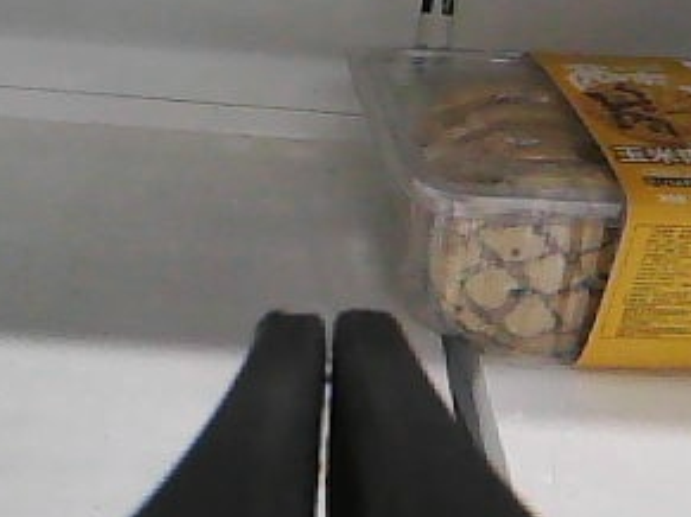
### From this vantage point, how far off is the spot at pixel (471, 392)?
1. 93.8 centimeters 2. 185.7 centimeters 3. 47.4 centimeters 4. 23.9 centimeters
3

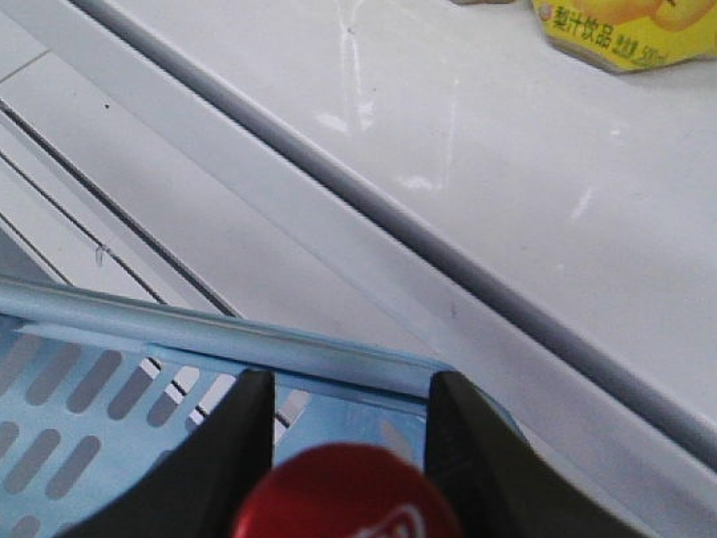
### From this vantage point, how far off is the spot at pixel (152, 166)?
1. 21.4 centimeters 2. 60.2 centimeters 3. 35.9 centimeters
2

